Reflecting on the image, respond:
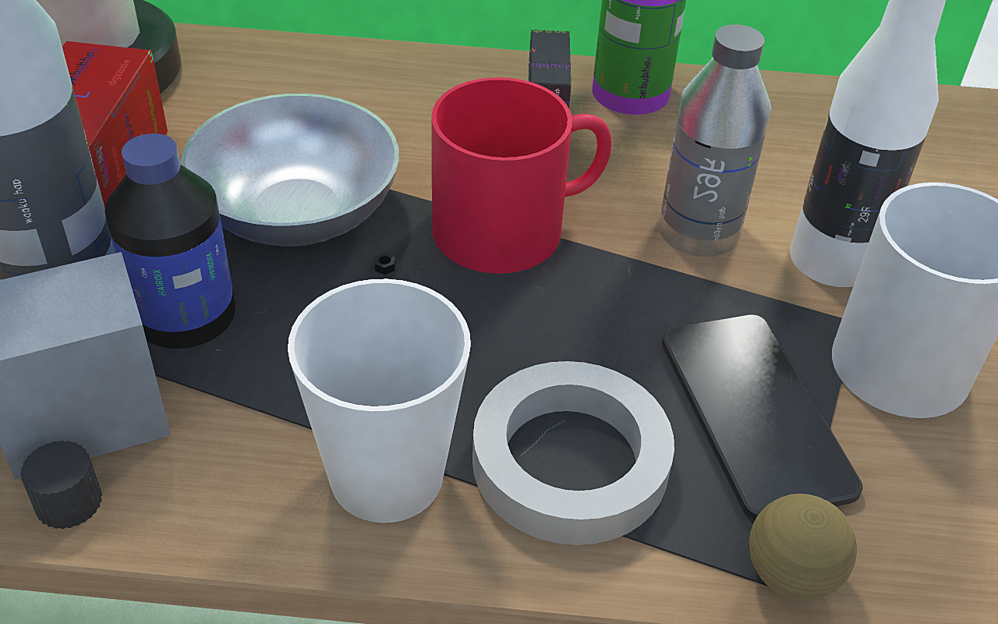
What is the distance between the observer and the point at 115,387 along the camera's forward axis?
2.054 feet

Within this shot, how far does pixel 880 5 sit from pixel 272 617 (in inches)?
35.49

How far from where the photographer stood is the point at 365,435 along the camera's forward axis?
56.2 centimetres

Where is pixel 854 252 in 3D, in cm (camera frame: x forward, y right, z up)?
(75.9, 23.4, 3.9)

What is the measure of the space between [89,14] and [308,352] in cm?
40.6

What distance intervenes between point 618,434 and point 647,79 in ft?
1.084

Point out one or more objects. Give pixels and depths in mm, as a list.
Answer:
- phone (759, 413): 687 mm
- bottle (171, 245): 659 mm

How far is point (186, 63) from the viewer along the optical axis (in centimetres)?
94.1

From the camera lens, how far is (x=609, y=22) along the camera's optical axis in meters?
0.872

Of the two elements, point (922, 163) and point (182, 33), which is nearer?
point (922, 163)

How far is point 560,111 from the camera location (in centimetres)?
75.8

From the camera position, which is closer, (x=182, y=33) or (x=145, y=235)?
(x=145, y=235)

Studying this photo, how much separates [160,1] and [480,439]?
2.432 feet

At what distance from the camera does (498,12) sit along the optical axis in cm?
115.6

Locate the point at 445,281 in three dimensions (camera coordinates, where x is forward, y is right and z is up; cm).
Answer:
(76.8, -3.5, 2.0)

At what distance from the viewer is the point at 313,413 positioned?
572mm

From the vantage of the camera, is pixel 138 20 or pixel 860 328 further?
pixel 138 20

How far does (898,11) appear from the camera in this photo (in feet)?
2.158
